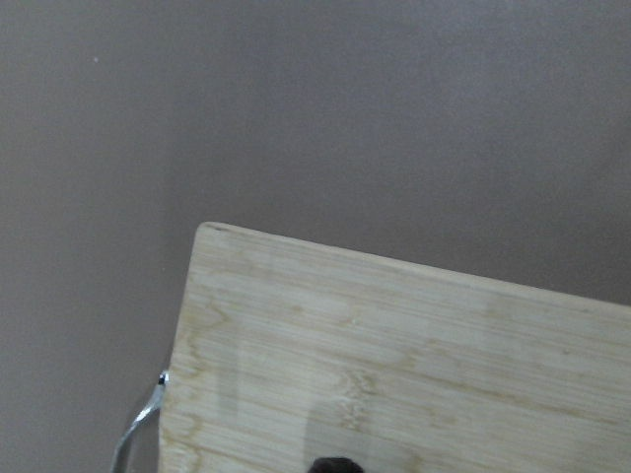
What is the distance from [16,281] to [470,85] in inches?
9.30

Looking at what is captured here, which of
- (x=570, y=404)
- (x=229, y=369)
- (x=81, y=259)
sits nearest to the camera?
(x=570, y=404)

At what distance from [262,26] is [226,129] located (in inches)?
1.96

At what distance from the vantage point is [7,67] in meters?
0.227

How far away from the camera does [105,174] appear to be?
0.719ft

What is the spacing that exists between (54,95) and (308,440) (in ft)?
0.655

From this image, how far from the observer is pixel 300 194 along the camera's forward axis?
20.7cm

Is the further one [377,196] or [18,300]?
[18,300]

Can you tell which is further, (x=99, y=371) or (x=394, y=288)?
(x=99, y=371)

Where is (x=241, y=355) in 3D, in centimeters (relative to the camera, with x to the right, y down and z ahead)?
(-2.6, 4.2, 16.0)

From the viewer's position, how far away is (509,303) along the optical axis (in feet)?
0.470

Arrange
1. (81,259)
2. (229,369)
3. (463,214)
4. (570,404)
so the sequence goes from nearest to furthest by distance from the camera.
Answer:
(570,404) → (229,369) → (463,214) → (81,259)

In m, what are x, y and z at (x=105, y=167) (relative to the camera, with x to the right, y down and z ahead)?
(-0.101, -0.033, 0.219)

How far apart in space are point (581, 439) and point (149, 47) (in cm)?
23.3

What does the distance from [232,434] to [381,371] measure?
0.190 feet

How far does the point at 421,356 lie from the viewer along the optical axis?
0.148 metres

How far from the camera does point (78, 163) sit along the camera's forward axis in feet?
0.726

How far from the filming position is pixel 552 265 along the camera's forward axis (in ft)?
0.609

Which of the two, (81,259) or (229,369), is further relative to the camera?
(81,259)

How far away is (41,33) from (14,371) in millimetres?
171

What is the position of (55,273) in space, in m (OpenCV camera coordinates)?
(-0.129, 0.019, 0.225)

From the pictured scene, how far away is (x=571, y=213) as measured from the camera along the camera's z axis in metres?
0.183

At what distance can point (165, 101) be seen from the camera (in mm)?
214
